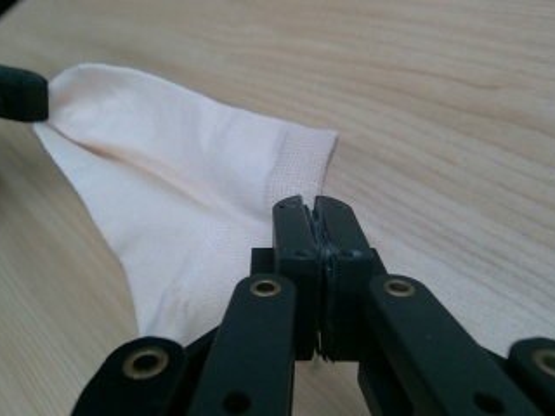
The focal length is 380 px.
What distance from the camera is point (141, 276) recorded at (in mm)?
172

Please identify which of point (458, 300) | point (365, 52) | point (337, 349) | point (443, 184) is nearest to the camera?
point (337, 349)

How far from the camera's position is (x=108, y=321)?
6.78 inches

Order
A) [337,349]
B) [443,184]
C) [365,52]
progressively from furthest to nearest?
[365,52] → [443,184] → [337,349]

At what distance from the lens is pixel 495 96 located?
0.530 ft

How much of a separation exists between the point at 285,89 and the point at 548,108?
0.399ft

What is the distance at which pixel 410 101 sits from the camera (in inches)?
6.89

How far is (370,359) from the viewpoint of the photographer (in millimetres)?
71

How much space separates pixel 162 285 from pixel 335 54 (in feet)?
0.491

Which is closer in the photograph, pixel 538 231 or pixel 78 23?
pixel 538 231

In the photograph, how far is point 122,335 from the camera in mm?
166

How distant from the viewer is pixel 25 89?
197mm

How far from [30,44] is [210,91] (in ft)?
0.777

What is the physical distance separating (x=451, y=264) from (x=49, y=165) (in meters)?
0.243

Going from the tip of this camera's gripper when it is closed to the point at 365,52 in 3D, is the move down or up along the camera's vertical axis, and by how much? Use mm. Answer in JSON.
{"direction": "up", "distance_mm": 89}

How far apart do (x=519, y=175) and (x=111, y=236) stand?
0.181 meters

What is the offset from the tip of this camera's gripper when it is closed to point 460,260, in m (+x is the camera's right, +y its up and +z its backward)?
(0.056, -0.013, -0.022)

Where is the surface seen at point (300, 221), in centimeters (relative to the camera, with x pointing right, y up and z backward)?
(0.6, -0.3, -9.0)

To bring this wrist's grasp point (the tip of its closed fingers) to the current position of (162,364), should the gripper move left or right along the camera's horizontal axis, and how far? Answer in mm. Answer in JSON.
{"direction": "left", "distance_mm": 26}

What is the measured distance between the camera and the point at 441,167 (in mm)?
154

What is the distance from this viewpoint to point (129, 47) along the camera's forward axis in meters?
0.283

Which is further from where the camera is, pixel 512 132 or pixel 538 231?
pixel 512 132

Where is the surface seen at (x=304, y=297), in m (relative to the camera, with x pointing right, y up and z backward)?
(0.005, -0.018, -0.076)

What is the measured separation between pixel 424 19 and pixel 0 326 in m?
0.271

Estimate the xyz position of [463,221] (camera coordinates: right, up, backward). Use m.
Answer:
(0.070, -0.005, -0.141)

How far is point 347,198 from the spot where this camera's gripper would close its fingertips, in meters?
0.055

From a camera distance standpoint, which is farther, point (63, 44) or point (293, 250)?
point (63, 44)
